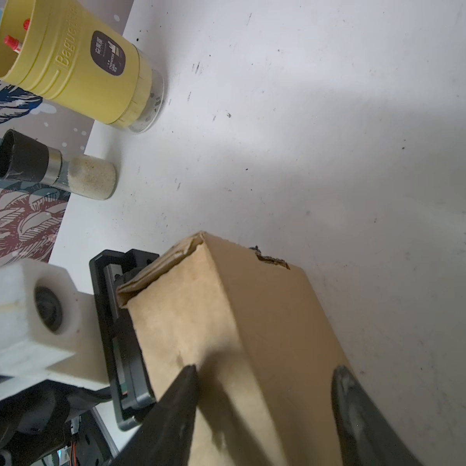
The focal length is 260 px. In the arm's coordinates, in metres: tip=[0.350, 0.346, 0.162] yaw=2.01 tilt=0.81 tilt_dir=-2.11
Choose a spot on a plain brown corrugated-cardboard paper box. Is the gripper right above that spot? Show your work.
Plain brown corrugated-cardboard paper box: pixel (225, 308)
Spot straight below the gripper: (263, 378)
Gap right in the image ≈ -0.011 m
Gap up in the image ≈ 0.024 m
Image right, in the arm's axes = (cos(yaw), sin(yaw)) = (cos(2.01), sin(2.01)) = (-0.425, 0.905)
Image up, in the arm's axes = (-sin(yaw), cos(yaw)) = (-0.905, -0.425)
Move = gap right × image right + gap up × image up = -0.011 × (-0.425, 0.905) + 0.024 × (-0.905, -0.425) = (-0.017, -0.020) m
Target = tip + move = (0.350, 0.346) + (-0.017, -0.020) = (0.333, 0.326) m
Distance to move = √((-0.017)² + (-0.020)²) = 0.026 m
Lined up (within 0.02 m)? 0.026 ≥ 0.02, so no
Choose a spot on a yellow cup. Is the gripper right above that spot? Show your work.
Yellow cup: pixel (77, 63)
Spot straight below the gripper: (263, 378)
Gap right in the image ≈ -0.256 m
Gap up in the image ≈ 0.256 m
Image right, in the arm's axes = (cos(yaw), sin(yaw)) = (cos(2.01), sin(2.01)) = (-0.425, 0.905)
Image up, in the arm's axes = (-sin(yaw), cos(yaw)) = (-0.905, -0.425)
Move = gap right × image right + gap up × image up = -0.256 × (-0.425, 0.905) + 0.256 × (-0.905, -0.425) = (-0.123, -0.340) m
Target = tip + move = (0.350, 0.346) + (-0.123, -0.340) = (0.227, 0.006) m
Distance to move = √((-0.123)² + (-0.340)²) = 0.362 m
Lined up (within 0.02 m)? 0.362 ≥ 0.02, so no
